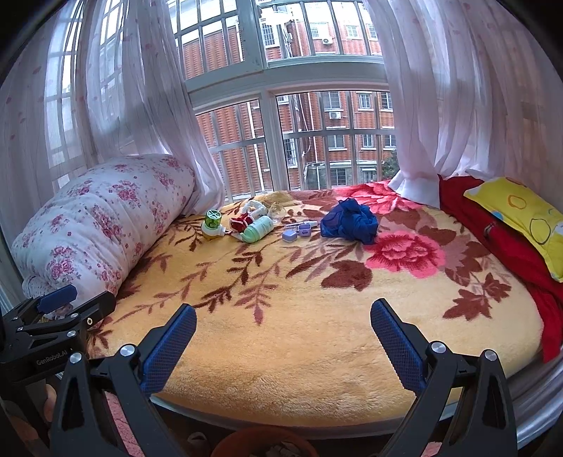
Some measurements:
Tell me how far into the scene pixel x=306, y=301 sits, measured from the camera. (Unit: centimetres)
Maybe 37.7 cm.
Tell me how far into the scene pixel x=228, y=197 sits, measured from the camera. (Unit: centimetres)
Maybe 95.6 cm.
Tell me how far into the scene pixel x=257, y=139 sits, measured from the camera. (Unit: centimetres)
Maybe 80.7 cm.
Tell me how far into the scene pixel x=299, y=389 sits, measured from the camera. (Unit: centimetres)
Maybe 21.3 cm.
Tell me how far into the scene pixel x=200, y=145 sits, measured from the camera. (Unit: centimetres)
Maybe 68.1 cm.
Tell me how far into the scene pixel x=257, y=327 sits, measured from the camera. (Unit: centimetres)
Maybe 31.6 cm.
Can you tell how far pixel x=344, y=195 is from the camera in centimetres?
Estimated at 73.0 cm.
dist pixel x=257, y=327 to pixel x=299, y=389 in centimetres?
12.7 cm or so.
